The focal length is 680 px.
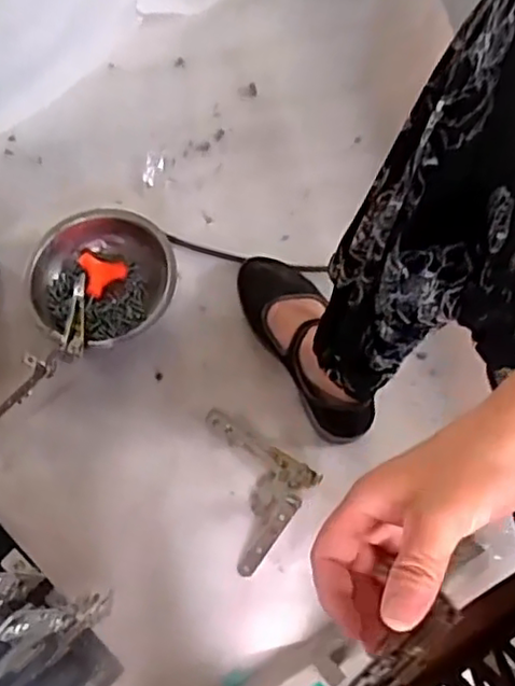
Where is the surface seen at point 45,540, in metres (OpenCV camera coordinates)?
(-0.238, 0.222, 0.713)

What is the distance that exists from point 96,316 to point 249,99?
0.393 metres

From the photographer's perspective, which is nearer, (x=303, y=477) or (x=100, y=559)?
(x=100, y=559)

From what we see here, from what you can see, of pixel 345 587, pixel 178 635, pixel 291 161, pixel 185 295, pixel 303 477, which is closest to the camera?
pixel 345 587

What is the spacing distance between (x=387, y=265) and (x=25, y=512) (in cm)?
46.5

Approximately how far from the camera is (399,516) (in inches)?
13.93

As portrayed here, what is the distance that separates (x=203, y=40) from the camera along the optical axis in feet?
3.442

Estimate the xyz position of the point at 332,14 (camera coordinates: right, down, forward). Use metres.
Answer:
(0.094, -0.449, 1.066)

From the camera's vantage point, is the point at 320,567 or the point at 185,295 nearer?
the point at 320,567

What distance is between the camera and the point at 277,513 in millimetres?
767

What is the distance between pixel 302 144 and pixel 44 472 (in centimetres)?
56.6

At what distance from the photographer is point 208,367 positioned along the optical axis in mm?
837

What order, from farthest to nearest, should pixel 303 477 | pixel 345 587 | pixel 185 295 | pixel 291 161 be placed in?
pixel 291 161 > pixel 185 295 > pixel 303 477 > pixel 345 587

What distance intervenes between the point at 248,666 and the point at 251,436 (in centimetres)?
26.3

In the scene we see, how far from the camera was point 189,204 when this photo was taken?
0.942 meters

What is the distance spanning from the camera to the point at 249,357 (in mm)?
861

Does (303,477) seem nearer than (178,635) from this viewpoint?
No

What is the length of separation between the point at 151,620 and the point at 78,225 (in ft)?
1.637

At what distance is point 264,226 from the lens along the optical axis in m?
0.933

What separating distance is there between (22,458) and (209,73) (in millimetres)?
641

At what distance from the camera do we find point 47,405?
0.782 meters

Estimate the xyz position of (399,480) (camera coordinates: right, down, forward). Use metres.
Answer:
(0.072, 0.073, 0.358)

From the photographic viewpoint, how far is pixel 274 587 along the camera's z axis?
73.1cm
